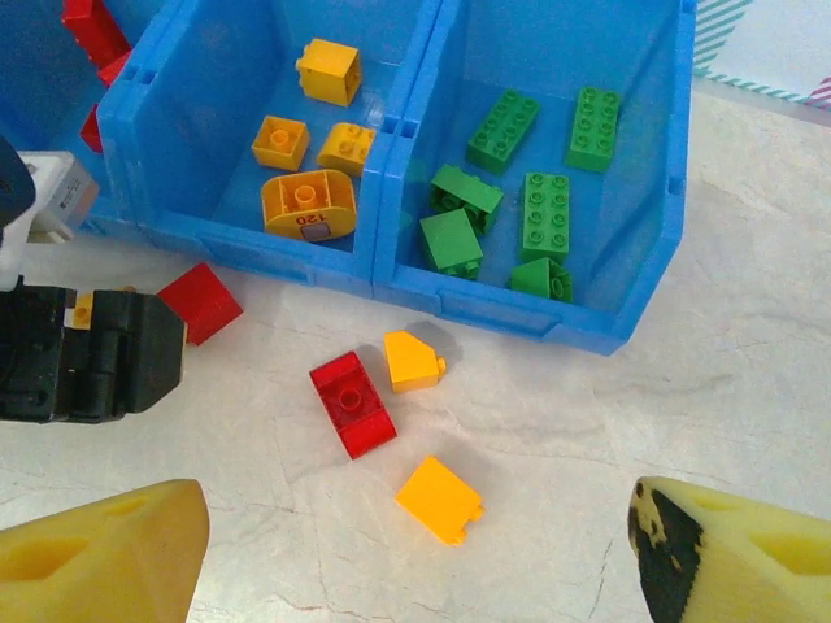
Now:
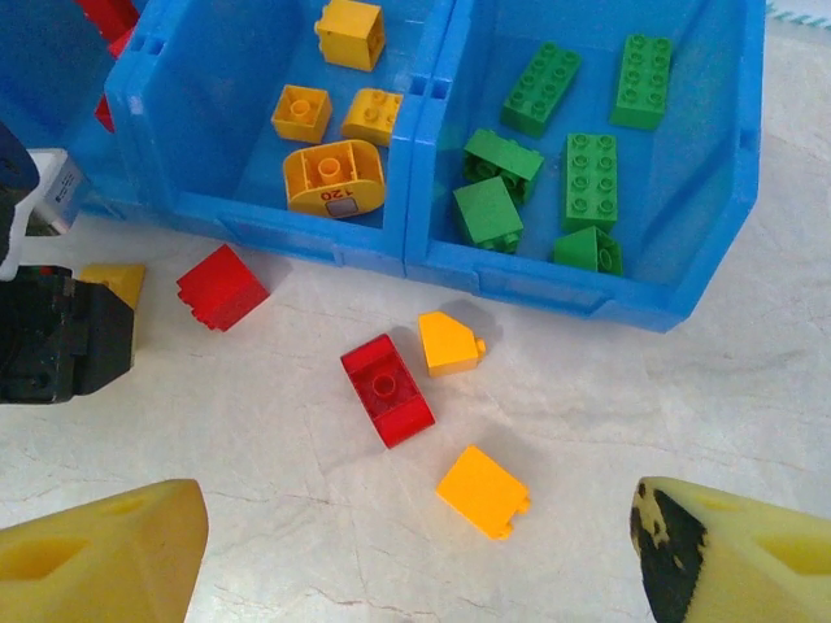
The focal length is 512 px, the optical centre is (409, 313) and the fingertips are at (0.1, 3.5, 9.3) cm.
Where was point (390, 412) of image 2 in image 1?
[354, 424]
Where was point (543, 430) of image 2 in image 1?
[497, 444]
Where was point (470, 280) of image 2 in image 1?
[433, 303]
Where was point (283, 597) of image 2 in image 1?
[246, 603]
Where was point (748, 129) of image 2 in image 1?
[675, 176]
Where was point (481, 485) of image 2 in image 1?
[438, 493]
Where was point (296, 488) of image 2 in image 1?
[262, 497]
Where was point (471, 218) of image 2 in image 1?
[436, 246]
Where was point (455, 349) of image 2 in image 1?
[417, 367]
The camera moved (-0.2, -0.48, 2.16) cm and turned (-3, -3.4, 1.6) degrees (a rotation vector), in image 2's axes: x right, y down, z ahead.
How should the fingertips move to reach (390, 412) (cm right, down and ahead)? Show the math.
Match in image 1: (354, 424)
Lens distortion: small
Without the rotation = (354, 424) rotated by (3, 3.4, -1.6) degrees = (388, 397)
Disparity in y = 397 - 412 = -15 px
Pixels from centre = 397 - 313 = 84 px
Depth = (focal length · move down - pixels from centre · move ahead) / disparity = (512 · (-0.48) - 84 · 2.16) / (-15) = (-245.76 - 181.44) / (-15) = -427.2 / (-15) = 28.5 cm
Right of the camera = (x - centre x) · depth / focal length = (390 - 409) · 28.5 / 512 = -1.1 cm
Down from the camera = (y - centre y) · depth / focal length = (412 - 313) · 28.5 / 512 = 5.5 cm
From the fingertips = (right, down, depth) - fingertips = (-1.1, 5.5, 28.5) - (0.1, 3.5, 9.3) = (-1.2, 2.0, 19.2) cm
If I closed now, would that point be between the fingertips? no
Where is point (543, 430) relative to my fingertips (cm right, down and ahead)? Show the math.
Match in image 1: (497, 444)
Lens distortion: small
Without the rotation = (497, 444) rotated by (3, 3.4, -1.6) degrees = (531, 414)
Disparity in y = 414 - 430 = -16 px
Pixels from centre = 414 - 313 = 101 px
Depth = (focal length · move down - pixels from centre · move ahead) / disparity = (512 · (-0.48) - 101 · 2.16) / (-16) = (-245.76 - 218.16) / (-16) = -463.92 / (-16) = 29.0 cm
Right of the camera = (x - centre x) · depth / focal length = (543 - 409) · 29.0 / 512 = 7.6 cm
Down from the camera = (y - centre y) · depth / focal length = (430 - 313) · 29.0 / 512 = 6.6 cm
From the fingertips = (right, down, depth) - fingertips = (7.6, 6.6, 29.0) - (0.1, 3.5, 9.3) = (7.5, 3.1, 19.7) cm
If I closed now, would that point be between the fingertips? no
